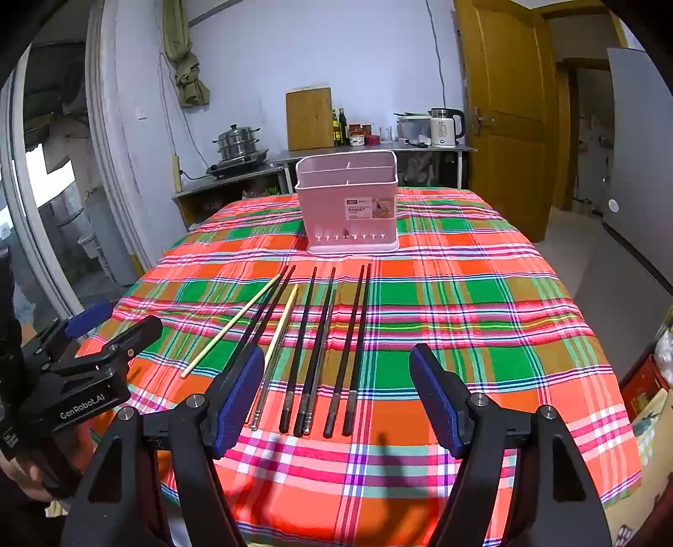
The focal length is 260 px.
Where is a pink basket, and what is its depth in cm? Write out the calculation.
Position in the image: (347, 192)
Edges: (300, 204), (396, 200)
Apparent size = √((396 − 300)² + (204 − 200)²) = 96 px
True size ≈ 13.8 cm
Depth = focal length × true size / apparent size = 260 × 13.8 / 96 = 37.4 cm
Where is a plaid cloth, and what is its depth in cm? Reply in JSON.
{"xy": [466, 285], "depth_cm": 29.4}
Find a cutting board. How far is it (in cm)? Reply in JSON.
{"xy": [307, 107], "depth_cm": 145.2}
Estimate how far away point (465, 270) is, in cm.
31.8
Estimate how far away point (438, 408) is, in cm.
7.8
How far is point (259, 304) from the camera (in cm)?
32.4
